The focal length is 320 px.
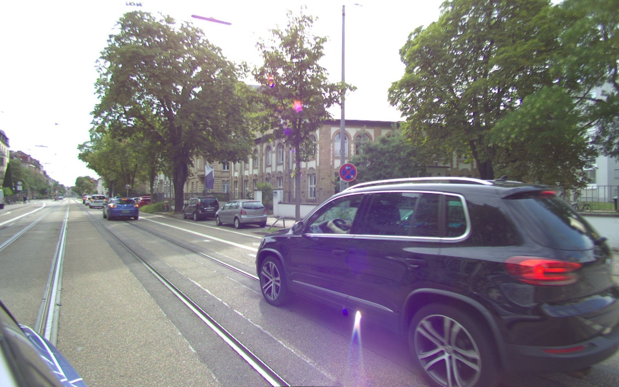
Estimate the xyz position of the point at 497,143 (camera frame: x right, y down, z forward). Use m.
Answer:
(10.14, -2.48, 16.90)

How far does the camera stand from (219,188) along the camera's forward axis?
173ft

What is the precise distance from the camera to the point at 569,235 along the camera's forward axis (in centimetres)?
200

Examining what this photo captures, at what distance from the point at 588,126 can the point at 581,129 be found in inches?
13.9

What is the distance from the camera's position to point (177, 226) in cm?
1746

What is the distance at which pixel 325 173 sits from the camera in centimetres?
2778

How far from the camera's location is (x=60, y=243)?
35.0 ft

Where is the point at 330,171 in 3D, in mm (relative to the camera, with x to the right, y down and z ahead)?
(2255, -1789, 27886)

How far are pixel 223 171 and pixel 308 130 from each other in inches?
1608

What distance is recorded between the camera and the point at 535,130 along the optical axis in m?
14.9

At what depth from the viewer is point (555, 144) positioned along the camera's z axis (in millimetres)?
17420

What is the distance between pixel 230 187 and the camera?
4389 centimetres

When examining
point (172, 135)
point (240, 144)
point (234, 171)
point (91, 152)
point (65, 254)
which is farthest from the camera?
point (91, 152)

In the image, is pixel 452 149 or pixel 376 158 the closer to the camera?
pixel 376 158

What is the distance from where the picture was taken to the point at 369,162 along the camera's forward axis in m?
22.0

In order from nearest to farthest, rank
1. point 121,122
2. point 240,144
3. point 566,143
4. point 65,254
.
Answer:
point 65,254 < point 566,143 < point 240,144 < point 121,122

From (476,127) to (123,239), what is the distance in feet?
63.1

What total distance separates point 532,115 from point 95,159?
57.8 m

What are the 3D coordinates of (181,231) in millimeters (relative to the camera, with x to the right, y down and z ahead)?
(-5584, 1726, 14585)

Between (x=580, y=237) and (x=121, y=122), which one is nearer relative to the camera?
(x=580, y=237)

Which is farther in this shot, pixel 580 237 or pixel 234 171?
pixel 234 171

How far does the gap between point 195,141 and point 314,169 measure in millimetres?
10543

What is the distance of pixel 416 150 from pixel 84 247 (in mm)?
18619
